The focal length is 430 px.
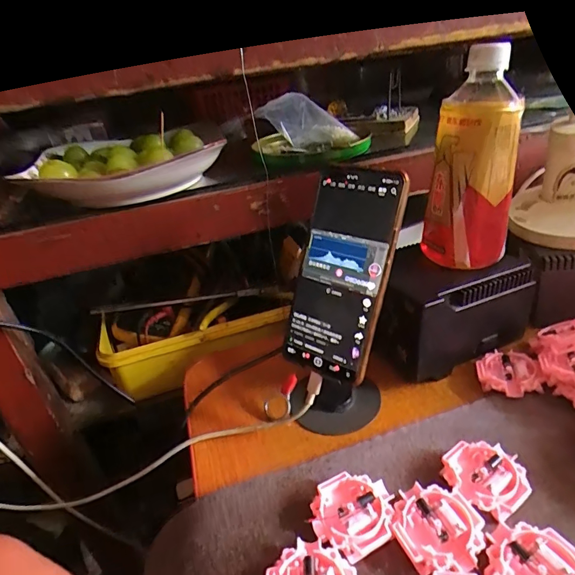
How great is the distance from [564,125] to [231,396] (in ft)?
1.423

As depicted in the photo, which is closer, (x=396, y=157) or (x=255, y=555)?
(x=255, y=555)

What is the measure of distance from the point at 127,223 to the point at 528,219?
1.331ft

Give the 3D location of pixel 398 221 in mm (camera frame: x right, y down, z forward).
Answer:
(81, -48, 310)

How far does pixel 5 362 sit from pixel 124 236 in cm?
16.2

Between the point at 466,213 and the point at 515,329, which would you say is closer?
the point at 466,213

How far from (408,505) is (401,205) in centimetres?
20.5

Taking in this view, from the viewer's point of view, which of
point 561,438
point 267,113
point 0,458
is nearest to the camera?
point 561,438

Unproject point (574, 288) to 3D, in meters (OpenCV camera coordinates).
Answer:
(0.328, 0.001, 0.486)

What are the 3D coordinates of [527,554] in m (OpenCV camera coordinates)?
(0.138, 0.154, 0.245)

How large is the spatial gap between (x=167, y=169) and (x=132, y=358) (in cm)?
22.5

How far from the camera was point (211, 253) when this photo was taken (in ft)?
1.806

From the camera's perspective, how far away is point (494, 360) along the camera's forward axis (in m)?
0.396

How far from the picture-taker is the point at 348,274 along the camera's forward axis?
0.331m

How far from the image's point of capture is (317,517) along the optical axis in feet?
0.917

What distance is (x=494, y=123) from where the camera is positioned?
344 mm

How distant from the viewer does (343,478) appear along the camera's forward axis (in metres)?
0.301

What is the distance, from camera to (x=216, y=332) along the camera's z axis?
49.7 cm

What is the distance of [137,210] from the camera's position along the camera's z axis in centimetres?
39.2

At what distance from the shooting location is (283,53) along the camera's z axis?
0.419 metres

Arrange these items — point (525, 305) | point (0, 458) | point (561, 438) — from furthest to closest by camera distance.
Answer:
point (0, 458), point (525, 305), point (561, 438)

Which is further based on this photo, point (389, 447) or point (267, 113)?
point (267, 113)

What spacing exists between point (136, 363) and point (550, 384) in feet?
1.346
